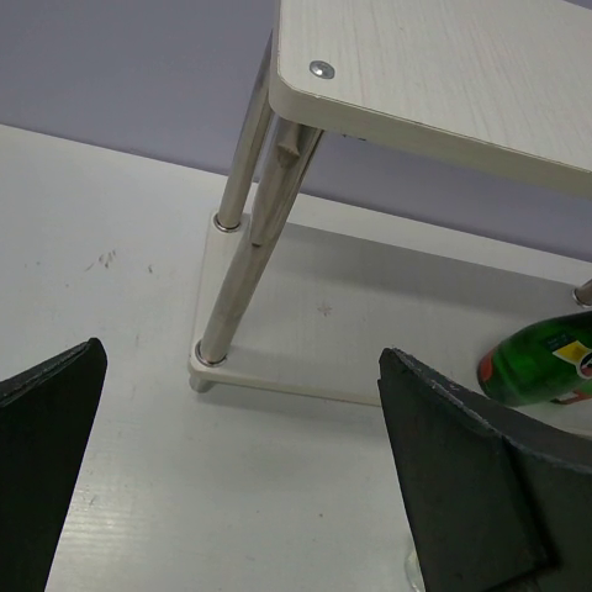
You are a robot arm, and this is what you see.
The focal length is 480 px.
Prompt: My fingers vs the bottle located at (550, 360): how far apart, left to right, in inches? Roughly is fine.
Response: right 10

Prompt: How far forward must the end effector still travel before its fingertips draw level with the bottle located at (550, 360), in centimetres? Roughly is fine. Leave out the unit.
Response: 15

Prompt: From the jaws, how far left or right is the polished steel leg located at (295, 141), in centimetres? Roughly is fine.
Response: right 2

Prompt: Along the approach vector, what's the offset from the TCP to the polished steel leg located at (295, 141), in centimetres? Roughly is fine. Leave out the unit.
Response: 12

